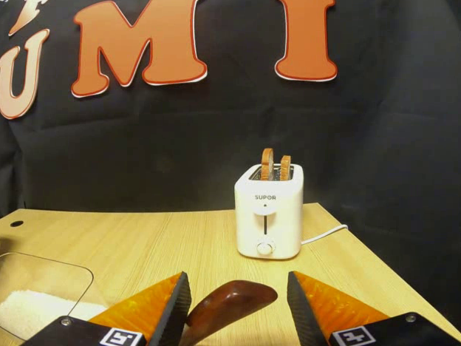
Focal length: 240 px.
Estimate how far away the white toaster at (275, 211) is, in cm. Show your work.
True size ~ 12.0 cm
Edges: (235, 211), (301, 211)
Size in the image = 301 - 235 = 66 px
Distance from the camera = focal length * true size / size in the image = 240 * 12.0 / 66 = 43.6 cm
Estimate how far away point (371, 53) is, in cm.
48.8
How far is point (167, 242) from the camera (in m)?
0.530
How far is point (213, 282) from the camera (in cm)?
39.0
